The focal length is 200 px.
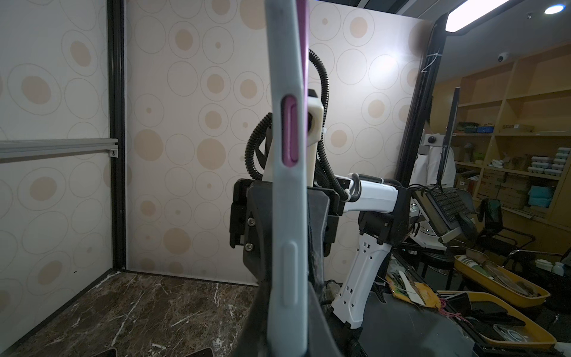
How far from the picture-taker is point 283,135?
0.063 metres

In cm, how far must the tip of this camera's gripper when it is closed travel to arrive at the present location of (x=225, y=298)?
68.9

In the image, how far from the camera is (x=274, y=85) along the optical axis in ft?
0.207

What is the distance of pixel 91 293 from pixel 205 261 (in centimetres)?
33.8

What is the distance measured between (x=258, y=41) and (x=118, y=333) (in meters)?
0.886

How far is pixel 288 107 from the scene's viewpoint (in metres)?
0.062

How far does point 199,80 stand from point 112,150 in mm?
368

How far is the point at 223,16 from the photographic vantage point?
654mm

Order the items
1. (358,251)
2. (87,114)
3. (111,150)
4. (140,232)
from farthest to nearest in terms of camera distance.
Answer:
(140,232) → (111,150) → (87,114) → (358,251)

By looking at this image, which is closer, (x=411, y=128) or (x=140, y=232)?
(x=411, y=128)

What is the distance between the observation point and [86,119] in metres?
0.595

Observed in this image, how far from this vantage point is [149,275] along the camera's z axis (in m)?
0.720

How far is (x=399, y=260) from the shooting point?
1.054m

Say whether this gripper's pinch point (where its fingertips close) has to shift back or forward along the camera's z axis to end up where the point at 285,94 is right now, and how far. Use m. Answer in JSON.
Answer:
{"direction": "back", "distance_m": 0.032}

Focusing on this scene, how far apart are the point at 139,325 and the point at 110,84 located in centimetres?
69.7

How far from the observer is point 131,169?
2.401 feet

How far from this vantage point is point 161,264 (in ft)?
2.619

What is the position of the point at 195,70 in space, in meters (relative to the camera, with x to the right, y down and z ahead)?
(-0.298, -0.345, 0.681)

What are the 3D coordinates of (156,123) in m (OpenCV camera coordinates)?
(-0.447, -0.183, 0.706)

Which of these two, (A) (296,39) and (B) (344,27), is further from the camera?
(B) (344,27)

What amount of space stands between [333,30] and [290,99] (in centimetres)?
75.2

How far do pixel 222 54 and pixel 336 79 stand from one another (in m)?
0.394

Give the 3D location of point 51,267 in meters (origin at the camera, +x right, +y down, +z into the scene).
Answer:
(-0.640, 0.228, 0.550)

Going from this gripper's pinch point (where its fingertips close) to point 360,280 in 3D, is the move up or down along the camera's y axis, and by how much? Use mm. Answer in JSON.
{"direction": "down", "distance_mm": 171}

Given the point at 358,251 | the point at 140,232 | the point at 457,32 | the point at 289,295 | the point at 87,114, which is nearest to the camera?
the point at 289,295

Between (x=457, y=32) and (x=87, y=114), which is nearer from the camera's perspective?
(x=457, y=32)

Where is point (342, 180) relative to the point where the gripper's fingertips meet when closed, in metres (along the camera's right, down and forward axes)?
(0.102, -0.048, 0.246)
